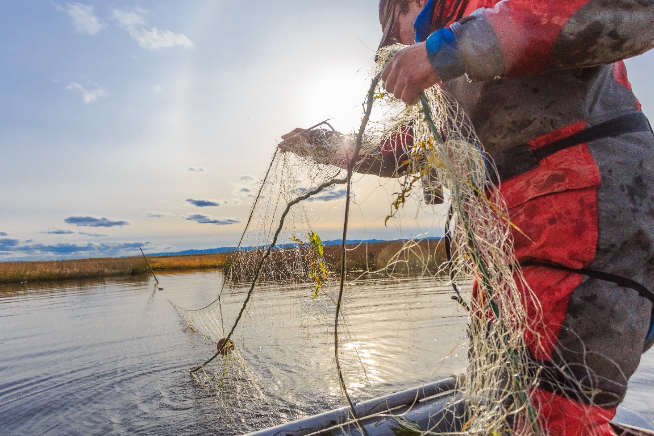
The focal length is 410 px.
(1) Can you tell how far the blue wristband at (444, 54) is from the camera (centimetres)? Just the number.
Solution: 69.3
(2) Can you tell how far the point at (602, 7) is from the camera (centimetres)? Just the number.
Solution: 63.0
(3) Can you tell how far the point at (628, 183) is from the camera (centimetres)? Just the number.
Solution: 69.6
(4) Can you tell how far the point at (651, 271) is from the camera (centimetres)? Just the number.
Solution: 70.1
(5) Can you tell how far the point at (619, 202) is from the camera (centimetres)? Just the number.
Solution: 68.9
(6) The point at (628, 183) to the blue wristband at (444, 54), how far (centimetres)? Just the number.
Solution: 38.0
